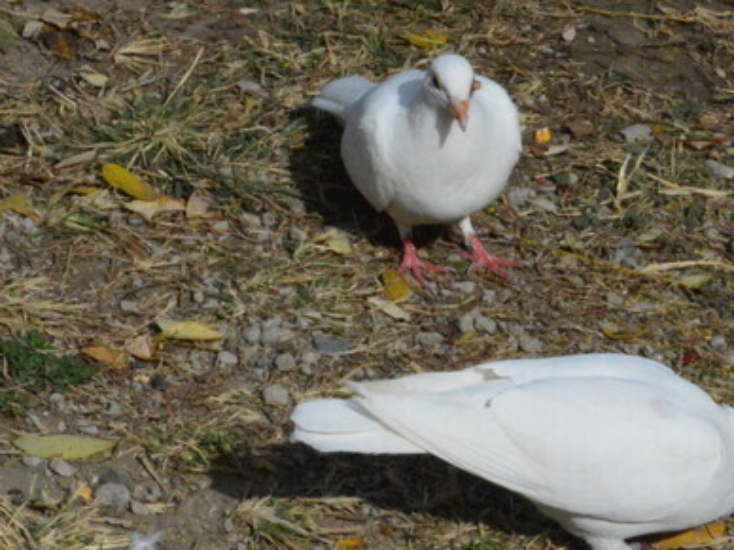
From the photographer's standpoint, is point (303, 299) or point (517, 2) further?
point (517, 2)

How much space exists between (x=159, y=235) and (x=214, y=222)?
6.8 inches

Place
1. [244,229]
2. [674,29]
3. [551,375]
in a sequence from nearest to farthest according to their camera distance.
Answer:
[551,375], [244,229], [674,29]

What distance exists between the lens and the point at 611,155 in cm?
543

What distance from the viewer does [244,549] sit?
162 inches

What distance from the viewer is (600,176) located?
5.39m

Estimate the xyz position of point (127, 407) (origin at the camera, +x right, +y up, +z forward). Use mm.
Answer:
(-591, -326, 4424)

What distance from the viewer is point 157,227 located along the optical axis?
16.2 ft

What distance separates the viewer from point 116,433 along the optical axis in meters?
4.35

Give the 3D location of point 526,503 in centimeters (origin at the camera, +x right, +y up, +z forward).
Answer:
(38, -55, 437)

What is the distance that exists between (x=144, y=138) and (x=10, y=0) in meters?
0.79

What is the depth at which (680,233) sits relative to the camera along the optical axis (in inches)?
207

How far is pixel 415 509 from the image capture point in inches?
170

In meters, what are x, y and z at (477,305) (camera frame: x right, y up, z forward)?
(0.30, -0.08, 4.90)

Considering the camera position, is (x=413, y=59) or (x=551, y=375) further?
(x=413, y=59)

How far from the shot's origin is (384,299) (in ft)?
16.0

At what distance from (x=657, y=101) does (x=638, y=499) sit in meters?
1.98

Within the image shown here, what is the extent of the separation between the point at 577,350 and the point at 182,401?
42.5 inches

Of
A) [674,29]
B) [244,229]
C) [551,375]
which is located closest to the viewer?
[551,375]

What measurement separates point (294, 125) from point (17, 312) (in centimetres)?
117

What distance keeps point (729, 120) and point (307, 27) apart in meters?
1.36

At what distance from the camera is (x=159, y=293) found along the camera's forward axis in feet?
15.6

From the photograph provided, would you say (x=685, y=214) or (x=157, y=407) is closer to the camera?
(x=157, y=407)
